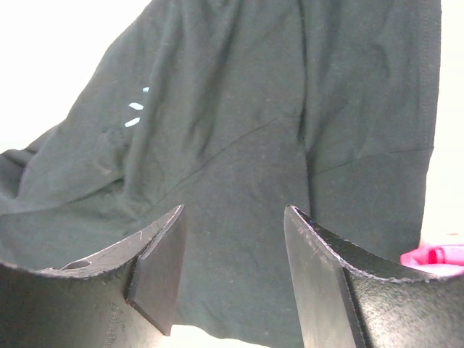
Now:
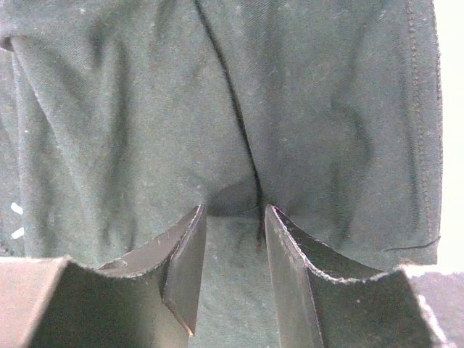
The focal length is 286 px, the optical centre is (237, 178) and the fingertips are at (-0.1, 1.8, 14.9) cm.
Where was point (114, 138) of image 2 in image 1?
[220, 54]
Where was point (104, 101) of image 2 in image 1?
[223, 27]
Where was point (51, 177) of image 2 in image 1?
[169, 80]
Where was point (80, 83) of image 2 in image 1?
[211, 14]
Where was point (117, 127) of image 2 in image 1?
[224, 48]
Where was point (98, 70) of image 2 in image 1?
[224, 7]
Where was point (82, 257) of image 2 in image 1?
[166, 152]
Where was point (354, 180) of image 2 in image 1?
[375, 99]
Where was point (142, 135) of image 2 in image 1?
[237, 59]
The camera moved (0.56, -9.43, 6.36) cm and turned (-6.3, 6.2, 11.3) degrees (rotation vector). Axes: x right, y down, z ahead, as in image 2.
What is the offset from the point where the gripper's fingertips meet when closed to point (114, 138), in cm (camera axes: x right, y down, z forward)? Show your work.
In image 1: (220, 54)
Lens distortion: small
With the camera's turn undone = (220, 54) rotated by (6.3, -6.2, -11.3) degrees = (158, 22)
Parallax in y = 22 - 138 = -116 px
Pixels from centre = 22 - 178 = -156 px
Depth = (focal length · move down - pixels from centre · move ahead) / parallax = (286 · (-9.43) - (-156) · 6.36) / (-116) = (-2696.98 - (-992.16)) / (-116) = -1704.82 / (-116) = 14.7 cm
Right of the camera = (x - centre x) · depth / focal length = (114 - 237) · 14.7 / 286 = -6.3 cm
Down from the camera = (y - centre y) · depth / focal length = (138 - 178) · 14.7 / 286 = -2.1 cm
From the fingertips = (right, down, depth) - fingertips = (-6.3, -2.1, 14.7) - (-0.1, 1.8, 14.9) = (-6.2, -3.9, -0.2) cm
Would closing now pinch that exact spot? no
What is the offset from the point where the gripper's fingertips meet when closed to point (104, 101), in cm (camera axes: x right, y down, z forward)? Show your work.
In image 1: (223, 27)
Lens distortion: small
With the camera's turn undone = (223, 27) rotated by (6.3, -6.2, -11.3) degrees = (154, -9)
Parallax in y = -9 - 101 = -110 px
Pixels from centre = -9 - 178 = -187 px
Depth = (focal length · move down - pixels from centre · move ahead) / parallax = (286 · (-9.43) - (-187) · 6.36) / (-110) = (-2696.98 - (-1189.32)) / (-110) = -1507.66 / (-110) = 13.7 cm
Right of the camera = (x - centre x) · depth / focal length = (104 - 237) · 13.7 / 286 = -6.4 cm
Down from the camera = (y - centre y) · depth / focal length = (101 - 178) · 13.7 / 286 = -3.7 cm
From the fingertips = (right, down, depth) - fingertips = (-6.4, -3.7, 13.7) - (-0.1, 1.8, 14.9) = (-6.3, -5.5, -1.2) cm
Would closing now pinch that exact spot? no
